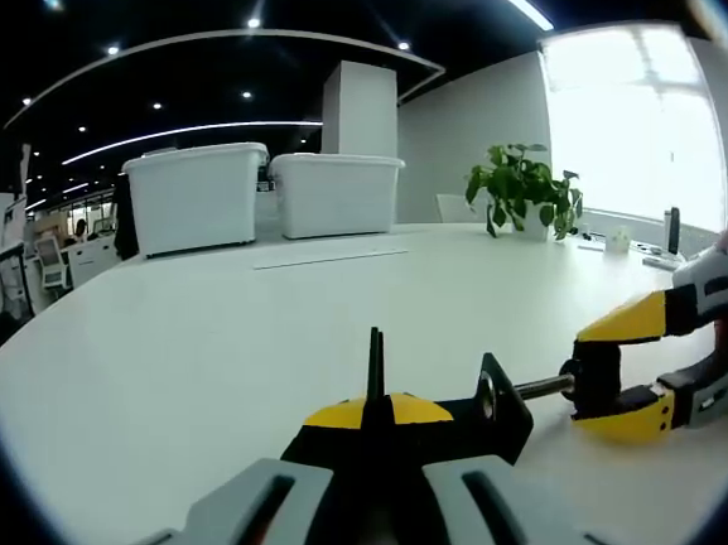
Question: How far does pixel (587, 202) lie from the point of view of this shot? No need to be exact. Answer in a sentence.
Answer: Pixel (587, 202) sits about 163 centimeters away.

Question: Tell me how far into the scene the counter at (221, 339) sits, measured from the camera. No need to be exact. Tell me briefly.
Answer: 19 centimeters, roughly.

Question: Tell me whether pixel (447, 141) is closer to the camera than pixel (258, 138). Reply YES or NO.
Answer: YES.

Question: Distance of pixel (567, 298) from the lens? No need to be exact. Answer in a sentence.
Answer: The camera is 25 centimeters from pixel (567, 298).

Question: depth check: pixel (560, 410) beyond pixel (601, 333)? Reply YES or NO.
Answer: YES.

